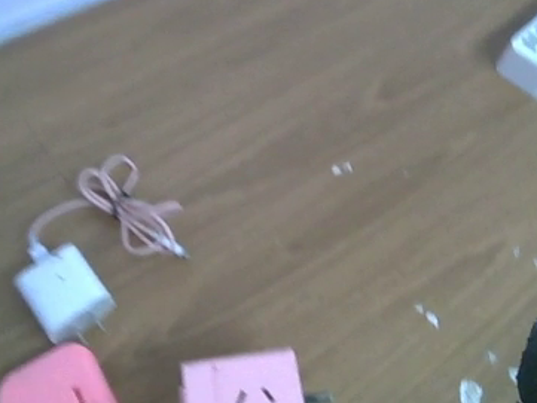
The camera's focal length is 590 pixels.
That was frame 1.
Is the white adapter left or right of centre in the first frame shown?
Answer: left
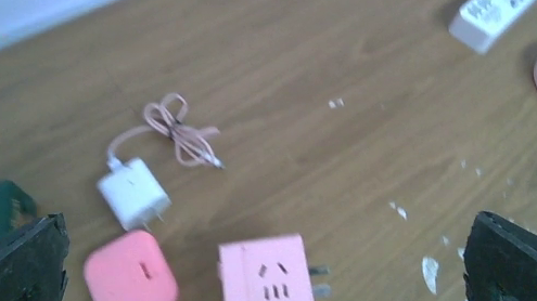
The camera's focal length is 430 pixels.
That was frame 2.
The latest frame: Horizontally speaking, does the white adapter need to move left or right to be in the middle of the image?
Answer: right
